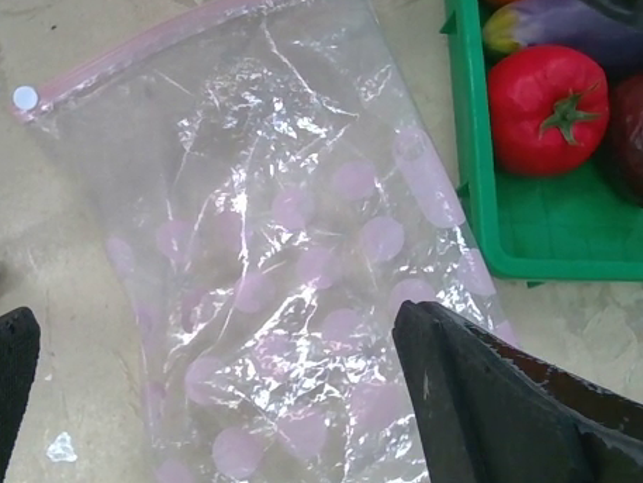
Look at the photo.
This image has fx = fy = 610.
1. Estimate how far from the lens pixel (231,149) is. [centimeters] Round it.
40 cm
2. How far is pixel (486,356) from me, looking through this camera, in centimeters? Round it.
11 cm
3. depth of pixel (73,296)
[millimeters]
365 mm
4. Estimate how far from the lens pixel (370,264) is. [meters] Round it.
0.35 m
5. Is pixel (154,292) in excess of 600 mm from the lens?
no
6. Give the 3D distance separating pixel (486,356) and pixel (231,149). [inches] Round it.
12 in
